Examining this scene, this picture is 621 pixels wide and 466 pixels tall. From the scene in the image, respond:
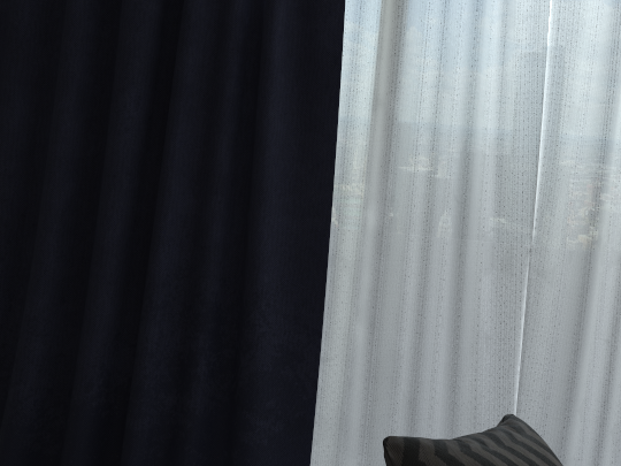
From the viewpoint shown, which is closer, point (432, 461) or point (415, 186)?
point (432, 461)

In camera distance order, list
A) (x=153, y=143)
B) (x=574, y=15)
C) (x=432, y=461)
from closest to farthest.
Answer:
(x=432, y=461), (x=574, y=15), (x=153, y=143)

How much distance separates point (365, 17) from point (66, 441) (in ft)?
5.14

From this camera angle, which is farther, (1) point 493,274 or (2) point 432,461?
(1) point 493,274

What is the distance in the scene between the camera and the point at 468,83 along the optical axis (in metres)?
2.99

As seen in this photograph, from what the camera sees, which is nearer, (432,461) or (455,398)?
(432,461)

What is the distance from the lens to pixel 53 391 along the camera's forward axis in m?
3.20

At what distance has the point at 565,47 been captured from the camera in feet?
9.77

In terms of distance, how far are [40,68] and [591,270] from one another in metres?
1.80

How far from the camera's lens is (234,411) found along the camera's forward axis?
10.2 ft

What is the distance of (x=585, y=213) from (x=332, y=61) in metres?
0.87

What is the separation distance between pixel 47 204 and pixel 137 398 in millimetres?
646

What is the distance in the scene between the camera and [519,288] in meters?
3.01

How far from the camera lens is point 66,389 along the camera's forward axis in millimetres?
3205

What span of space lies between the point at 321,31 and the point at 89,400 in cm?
131

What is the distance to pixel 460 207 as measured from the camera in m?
3.00

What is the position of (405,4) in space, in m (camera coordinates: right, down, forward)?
(0.28, -0.69, 3.02)

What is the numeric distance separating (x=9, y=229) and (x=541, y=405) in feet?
5.61

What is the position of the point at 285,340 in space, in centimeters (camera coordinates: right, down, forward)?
(-7, 32, 306)

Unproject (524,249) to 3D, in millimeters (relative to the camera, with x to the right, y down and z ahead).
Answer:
(638, 48, 3003)

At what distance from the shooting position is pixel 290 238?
10.0 feet

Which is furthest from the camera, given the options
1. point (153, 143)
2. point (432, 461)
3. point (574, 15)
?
point (153, 143)

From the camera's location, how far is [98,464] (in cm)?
316
